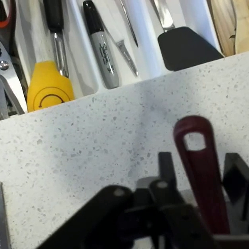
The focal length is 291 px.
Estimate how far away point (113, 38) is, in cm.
44.8
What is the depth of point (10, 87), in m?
0.39
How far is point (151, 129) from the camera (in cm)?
30.5
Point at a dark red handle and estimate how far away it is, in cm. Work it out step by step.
Location: (204, 175)
Endpoints: (188, 178), (220, 173)
Size in pixels = √((220 - 188)² + (178 - 173)²) = 32 px
Real size ≈ 1.8 cm
Distance from the camera = focal length · real size / size in pixels = 291 · 1.8 / 32 = 16.4 cm
